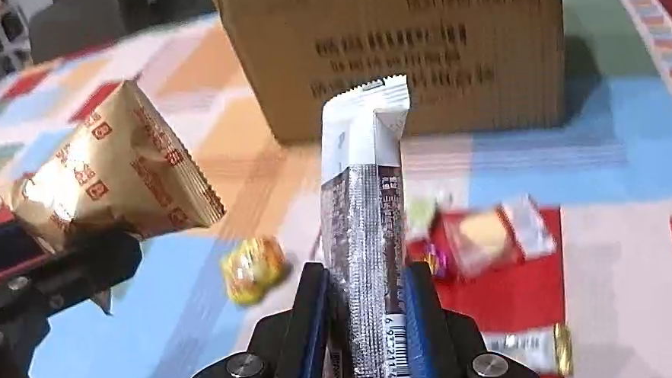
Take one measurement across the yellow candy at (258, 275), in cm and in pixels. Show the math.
Real size: about 3.8 cm
Opposite edges: (233, 247), (272, 291)
Size in the image = sqrt((272 - 233)^2 + (291 - 247)^2) = 59 px
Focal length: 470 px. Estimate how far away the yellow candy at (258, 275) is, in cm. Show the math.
Depth = focal length * real size / size in the image = 470 * 3.8 / 59 = 30.3 cm
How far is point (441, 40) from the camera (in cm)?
29.4
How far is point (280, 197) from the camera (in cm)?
35.0
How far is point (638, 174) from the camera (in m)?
0.274
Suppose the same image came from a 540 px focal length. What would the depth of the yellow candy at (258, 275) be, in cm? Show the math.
Depth = focal length * real size / size in the image = 540 * 3.8 / 59 = 34.8 cm
